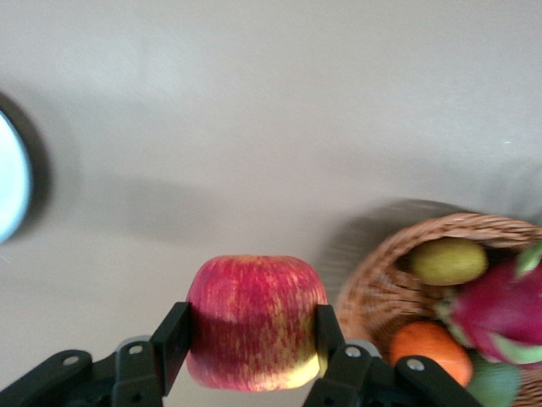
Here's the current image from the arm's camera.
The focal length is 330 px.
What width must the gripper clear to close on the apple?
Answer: approximately 54 mm
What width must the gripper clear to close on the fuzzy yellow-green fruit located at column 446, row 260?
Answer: approximately 45 mm
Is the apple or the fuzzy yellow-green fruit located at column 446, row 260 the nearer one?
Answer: the apple
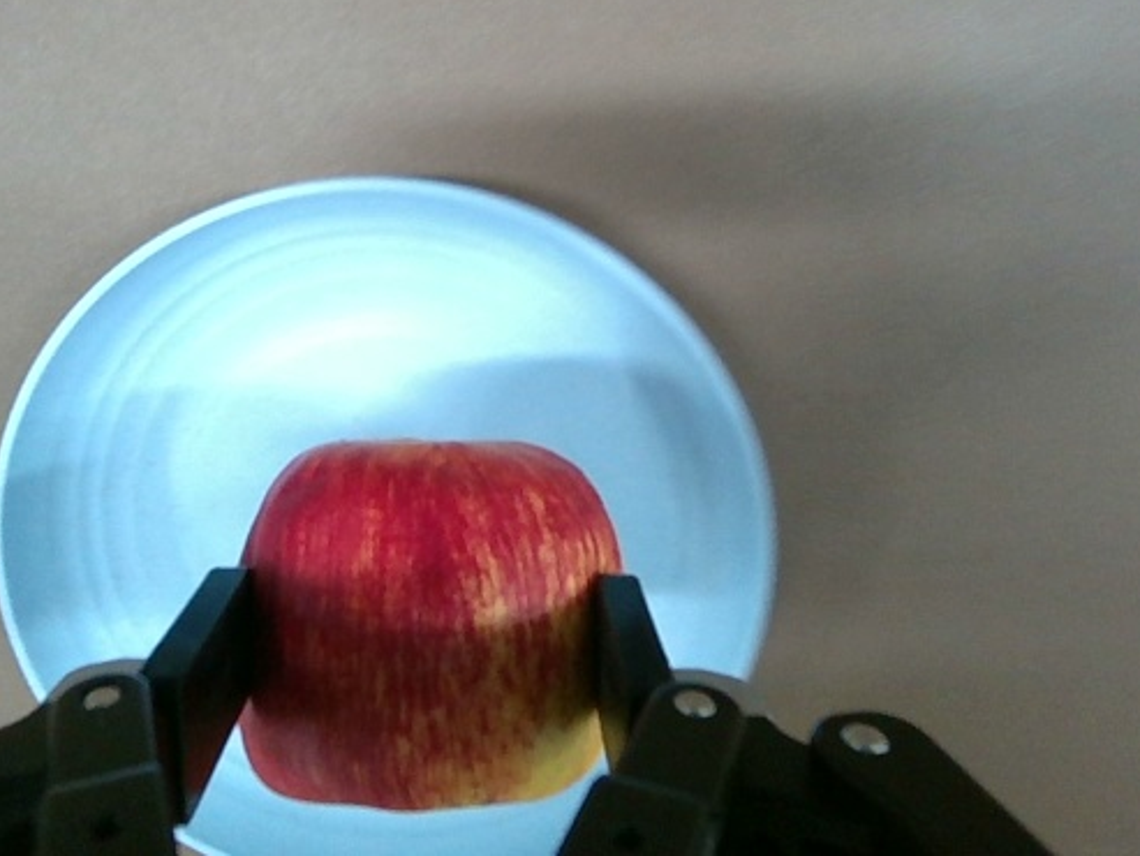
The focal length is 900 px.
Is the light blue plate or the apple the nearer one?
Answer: the apple
